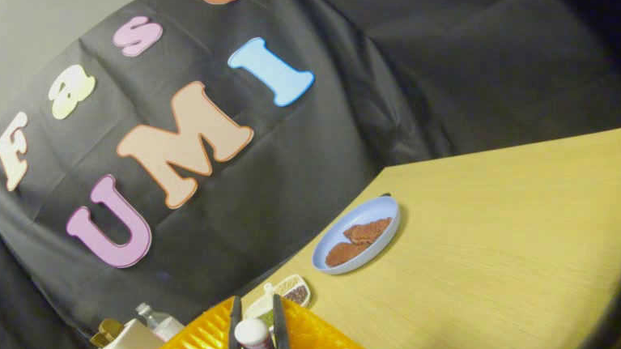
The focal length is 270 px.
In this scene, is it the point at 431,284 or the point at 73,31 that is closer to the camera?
the point at 431,284

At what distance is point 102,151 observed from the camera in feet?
2.280

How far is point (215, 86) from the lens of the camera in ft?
2.621

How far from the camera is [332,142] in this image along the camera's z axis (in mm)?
803

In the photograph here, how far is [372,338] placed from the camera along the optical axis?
23.6 cm

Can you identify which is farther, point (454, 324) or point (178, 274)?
point (178, 274)

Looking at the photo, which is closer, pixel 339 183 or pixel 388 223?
pixel 388 223

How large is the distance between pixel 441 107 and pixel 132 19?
1262mm

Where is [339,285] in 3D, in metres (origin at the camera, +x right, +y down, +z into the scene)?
(0.053, 0.200, 0.388)

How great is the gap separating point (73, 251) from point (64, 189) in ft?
0.887

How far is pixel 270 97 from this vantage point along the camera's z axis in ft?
2.660

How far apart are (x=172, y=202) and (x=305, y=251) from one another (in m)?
0.461

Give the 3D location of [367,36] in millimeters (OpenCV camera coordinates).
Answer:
(229, -563, 818)

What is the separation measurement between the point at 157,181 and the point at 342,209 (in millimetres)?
591

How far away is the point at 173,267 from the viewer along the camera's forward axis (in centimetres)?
73.8

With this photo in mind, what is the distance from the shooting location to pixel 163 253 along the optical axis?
2.410 feet

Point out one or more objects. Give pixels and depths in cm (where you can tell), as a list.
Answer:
- pale wall (43, 14)
- bottle (156, 319): 36.3 cm
- white box (128, 347): 32.2 cm

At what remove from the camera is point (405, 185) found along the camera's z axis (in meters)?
0.576
